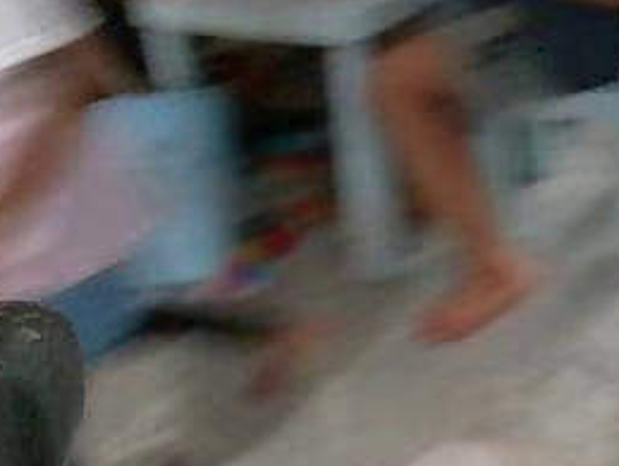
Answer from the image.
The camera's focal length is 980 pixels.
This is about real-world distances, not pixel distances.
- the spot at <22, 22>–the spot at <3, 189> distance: 0.144 metres.
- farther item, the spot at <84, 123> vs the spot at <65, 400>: The spot at <84, 123>.
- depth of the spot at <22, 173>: 0.863 metres.
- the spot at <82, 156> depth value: 0.894 metres.
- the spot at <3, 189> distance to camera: 0.859 metres.
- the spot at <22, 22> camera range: 0.840 metres.
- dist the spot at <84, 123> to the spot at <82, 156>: 0.030 metres.
